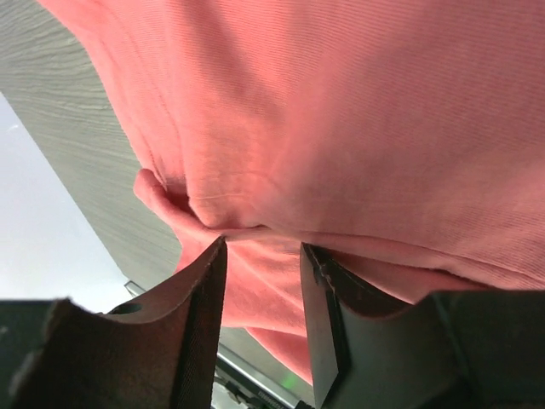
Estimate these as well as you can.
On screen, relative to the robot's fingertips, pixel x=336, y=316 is lower.
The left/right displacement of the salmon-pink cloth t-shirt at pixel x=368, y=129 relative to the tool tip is 0.030 metres to the right.
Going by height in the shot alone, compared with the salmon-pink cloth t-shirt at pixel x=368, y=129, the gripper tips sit lower.
